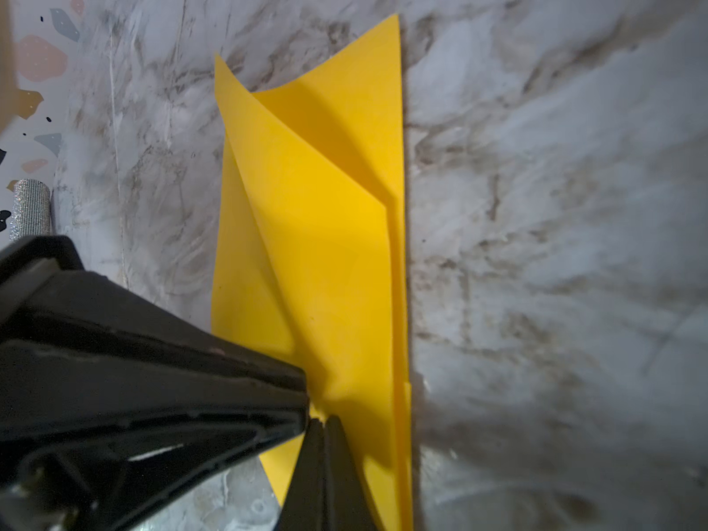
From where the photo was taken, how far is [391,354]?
85 millimetres

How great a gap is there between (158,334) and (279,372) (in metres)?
0.036

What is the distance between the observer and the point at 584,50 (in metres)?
0.069

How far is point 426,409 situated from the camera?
0.270ft

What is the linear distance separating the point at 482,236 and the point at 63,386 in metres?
0.102

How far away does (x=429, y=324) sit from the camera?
0.084 meters

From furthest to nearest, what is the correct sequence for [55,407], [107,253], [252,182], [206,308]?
[107,253] > [206,308] > [252,182] > [55,407]

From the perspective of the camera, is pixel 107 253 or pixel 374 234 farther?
pixel 107 253

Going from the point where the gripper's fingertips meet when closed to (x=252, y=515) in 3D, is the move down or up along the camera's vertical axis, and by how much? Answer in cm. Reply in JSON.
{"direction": "down", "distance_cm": 4.4}

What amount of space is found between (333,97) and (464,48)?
0.042 metres

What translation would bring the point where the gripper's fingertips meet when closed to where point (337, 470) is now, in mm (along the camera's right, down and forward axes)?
(6, -4, -23)

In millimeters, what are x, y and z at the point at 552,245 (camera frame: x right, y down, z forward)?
(43, -4, 70)

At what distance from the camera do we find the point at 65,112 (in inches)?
16.56

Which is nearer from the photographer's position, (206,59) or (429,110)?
(429,110)

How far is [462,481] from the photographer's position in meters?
0.077

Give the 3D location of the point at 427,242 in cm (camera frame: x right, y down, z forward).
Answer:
(2.0, -0.6, 8.5)

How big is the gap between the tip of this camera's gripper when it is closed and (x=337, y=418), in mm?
9

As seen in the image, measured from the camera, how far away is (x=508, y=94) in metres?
0.077

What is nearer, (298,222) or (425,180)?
(425,180)

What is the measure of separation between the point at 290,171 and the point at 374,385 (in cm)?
7.6

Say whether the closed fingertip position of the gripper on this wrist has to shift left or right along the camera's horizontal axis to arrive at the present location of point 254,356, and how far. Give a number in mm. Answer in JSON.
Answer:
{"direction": "left", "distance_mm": 21}

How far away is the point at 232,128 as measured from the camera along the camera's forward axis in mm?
129

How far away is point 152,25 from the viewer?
213 millimetres

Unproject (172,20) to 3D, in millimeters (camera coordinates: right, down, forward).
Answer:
(-126, -159, 193)

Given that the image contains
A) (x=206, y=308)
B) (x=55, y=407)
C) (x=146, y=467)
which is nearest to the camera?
(x=55, y=407)

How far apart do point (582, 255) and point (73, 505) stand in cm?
13.9

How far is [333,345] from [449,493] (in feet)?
0.151
